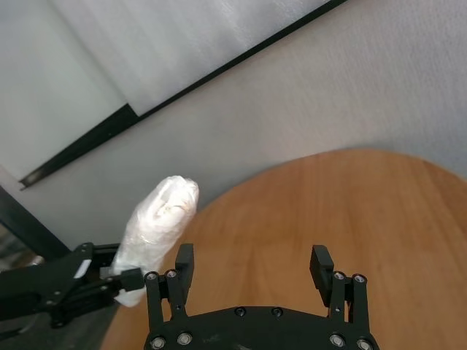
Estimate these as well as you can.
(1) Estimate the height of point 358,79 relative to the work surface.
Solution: It's 11.7 centimetres up.
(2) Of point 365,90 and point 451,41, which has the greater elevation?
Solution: It's point 451,41.
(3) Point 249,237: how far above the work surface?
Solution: It's 0.0 centimetres up.
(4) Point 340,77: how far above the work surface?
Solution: It's 13.2 centimetres up.
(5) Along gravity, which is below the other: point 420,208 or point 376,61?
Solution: It's point 420,208.
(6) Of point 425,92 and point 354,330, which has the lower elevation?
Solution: It's point 425,92.
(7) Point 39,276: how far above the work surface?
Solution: Its height is 20.8 centimetres.
